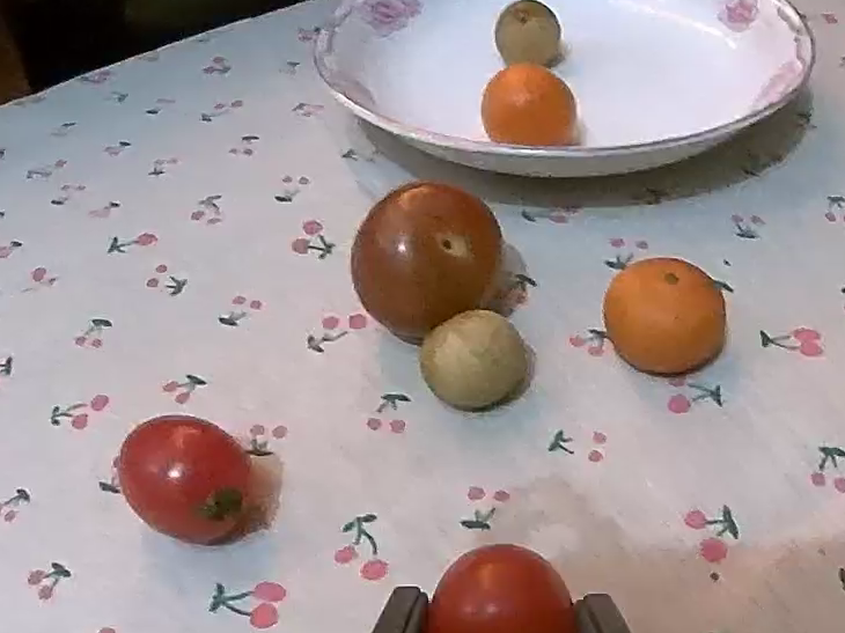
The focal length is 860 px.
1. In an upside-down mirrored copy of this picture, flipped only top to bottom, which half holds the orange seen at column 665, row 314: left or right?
Right
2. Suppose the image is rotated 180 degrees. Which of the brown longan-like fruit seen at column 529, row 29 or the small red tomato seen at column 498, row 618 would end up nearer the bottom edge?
The brown longan-like fruit
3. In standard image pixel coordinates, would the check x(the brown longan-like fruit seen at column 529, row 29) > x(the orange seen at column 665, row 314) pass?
No
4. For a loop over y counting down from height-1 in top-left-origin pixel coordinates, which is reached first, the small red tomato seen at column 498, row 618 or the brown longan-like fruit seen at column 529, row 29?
The small red tomato
